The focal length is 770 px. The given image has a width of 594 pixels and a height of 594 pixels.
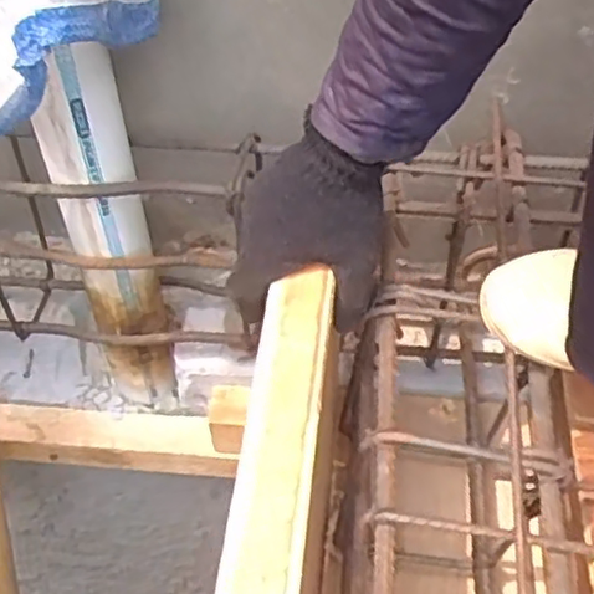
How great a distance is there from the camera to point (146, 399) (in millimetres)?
963

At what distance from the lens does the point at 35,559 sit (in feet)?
4.876

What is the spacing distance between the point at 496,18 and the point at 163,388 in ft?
2.190

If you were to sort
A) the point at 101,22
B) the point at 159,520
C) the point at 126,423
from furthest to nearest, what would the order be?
1. the point at 159,520
2. the point at 126,423
3. the point at 101,22

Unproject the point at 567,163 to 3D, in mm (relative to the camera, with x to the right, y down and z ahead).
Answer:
(243, -121, 694)

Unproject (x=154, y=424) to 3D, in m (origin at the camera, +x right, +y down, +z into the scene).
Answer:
(-0.170, 0.150, 0.945)

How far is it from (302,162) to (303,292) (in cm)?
9.0

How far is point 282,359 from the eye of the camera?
19.87 inches

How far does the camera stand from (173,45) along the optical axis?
0.707 metres

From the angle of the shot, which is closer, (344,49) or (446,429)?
(344,49)

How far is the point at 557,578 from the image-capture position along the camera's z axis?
0.487 metres

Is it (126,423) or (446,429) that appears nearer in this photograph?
(446,429)

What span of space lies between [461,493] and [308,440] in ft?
1.151

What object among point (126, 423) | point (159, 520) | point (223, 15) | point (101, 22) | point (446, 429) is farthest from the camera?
point (159, 520)

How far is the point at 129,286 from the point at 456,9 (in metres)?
0.492

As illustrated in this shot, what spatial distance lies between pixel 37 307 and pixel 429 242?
1.540 feet

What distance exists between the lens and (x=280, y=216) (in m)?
0.532

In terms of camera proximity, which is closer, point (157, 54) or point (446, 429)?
point (157, 54)

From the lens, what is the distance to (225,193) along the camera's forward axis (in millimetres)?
671

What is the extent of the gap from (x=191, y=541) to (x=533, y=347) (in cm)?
89.9

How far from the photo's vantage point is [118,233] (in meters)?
0.730

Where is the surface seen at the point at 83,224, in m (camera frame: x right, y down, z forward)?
(-0.200, -0.068, 0.718)

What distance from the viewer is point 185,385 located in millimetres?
903
